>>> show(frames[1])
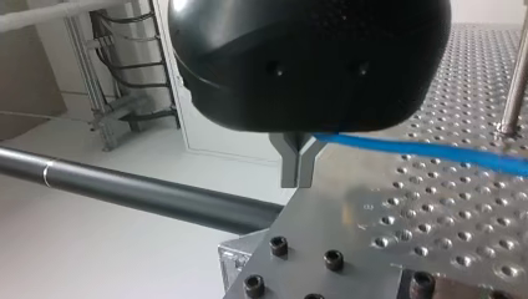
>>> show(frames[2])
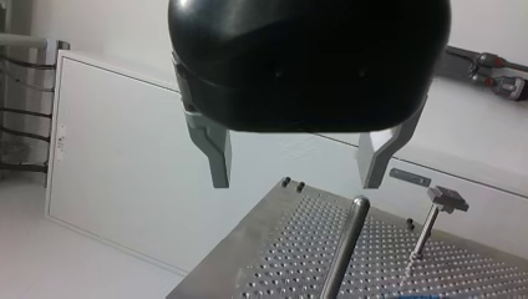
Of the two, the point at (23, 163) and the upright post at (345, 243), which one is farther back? My answer is the point at (23, 163).
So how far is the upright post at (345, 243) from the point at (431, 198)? Just about 0.305 m.
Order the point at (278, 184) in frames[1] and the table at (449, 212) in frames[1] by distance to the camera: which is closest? That would be the table at (449, 212) in frames[1].
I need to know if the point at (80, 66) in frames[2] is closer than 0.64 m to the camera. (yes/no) No
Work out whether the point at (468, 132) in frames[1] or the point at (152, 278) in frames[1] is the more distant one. I think the point at (152, 278) in frames[1].
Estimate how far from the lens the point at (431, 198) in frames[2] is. Around 0.512 m.
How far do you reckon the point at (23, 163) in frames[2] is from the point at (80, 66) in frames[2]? Around 0.740 m, point to point.
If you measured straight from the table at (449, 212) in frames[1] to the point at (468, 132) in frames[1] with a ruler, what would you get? approx 0.119 m
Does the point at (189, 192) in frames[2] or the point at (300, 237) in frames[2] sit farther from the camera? It would be the point at (189, 192) in frames[2].
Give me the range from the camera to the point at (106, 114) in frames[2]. Roughly 1.397 m.
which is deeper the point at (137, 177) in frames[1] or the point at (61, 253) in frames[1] Farther: the point at (61, 253) in frames[1]
